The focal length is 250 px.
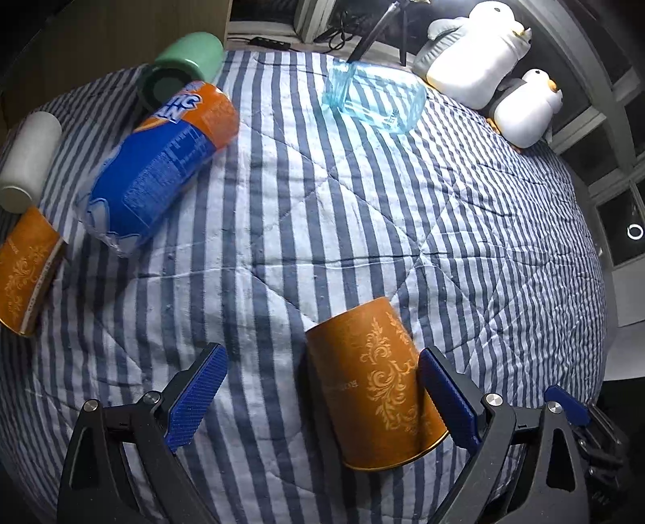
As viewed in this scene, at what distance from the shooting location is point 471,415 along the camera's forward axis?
63mm

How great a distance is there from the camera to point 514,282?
0.24 metres

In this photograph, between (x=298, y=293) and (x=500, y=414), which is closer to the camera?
(x=500, y=414)

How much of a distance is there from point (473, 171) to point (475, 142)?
0.295 feet

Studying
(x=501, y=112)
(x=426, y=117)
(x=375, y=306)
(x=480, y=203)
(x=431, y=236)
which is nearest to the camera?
(x=375, y=306)

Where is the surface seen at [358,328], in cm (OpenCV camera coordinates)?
(1.7, 2.6, 11.9)

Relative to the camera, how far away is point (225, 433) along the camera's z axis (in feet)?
0.42

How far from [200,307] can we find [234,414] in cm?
7.3

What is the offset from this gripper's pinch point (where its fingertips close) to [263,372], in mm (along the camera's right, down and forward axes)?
(-39, 28, 18)

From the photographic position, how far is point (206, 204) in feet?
0.54

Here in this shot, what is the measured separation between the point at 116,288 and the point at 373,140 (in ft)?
0.90

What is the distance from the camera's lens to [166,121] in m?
0.11

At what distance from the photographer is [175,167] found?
0.410 ft

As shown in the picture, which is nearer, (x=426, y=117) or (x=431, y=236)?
(x=431, y=236)

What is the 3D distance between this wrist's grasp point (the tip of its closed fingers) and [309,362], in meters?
0.04

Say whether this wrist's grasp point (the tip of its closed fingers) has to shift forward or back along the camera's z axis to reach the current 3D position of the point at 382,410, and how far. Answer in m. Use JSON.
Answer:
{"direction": "back", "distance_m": 0.027}

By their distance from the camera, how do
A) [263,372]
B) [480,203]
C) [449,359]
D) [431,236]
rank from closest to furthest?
[263,372], [449,359], [431,236], [480,203]

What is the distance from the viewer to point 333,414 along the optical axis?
0.12 meters

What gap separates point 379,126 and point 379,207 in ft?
0.37

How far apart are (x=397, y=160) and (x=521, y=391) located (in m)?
0.31

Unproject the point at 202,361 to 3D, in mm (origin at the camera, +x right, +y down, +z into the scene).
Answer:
(-53, 38, 95)

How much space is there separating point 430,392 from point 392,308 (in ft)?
0.17

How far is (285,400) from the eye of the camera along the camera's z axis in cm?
14.7

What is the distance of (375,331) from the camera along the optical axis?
0.12 metres

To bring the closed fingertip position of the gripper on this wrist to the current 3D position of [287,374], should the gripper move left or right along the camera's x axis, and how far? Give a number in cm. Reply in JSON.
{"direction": "left", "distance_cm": 2.3}

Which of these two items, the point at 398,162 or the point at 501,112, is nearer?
the point at 398,162

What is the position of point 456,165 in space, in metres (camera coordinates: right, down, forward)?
(0.168, -0.139, 0.261)
